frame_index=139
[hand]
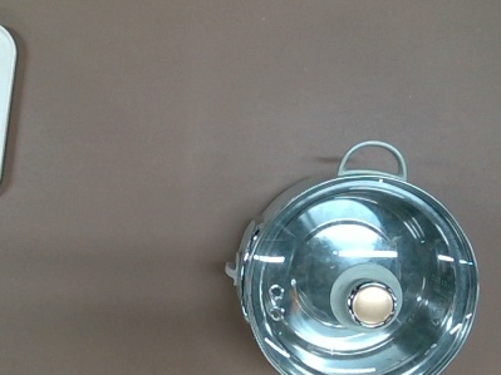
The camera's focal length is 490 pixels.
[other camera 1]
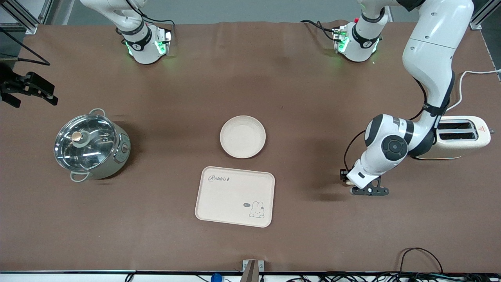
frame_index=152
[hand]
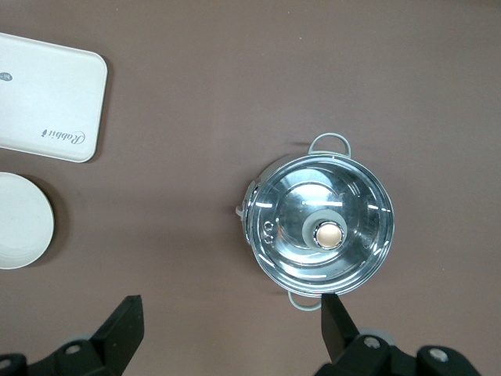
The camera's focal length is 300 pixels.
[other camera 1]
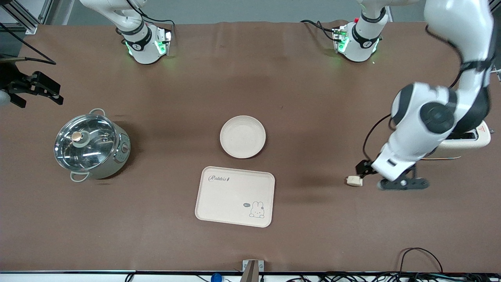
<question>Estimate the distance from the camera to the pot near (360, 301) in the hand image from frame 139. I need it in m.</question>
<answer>Its depth is about 0.441 meters.</answer>
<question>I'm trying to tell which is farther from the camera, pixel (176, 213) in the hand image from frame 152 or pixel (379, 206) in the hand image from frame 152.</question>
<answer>My answer is pixel (176, 213) in the hand image from frame 152.</answer>
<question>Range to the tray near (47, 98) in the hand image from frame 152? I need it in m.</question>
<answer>Close to 0.605 meters.</answer>
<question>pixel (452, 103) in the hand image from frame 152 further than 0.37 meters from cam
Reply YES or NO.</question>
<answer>YES</answer>
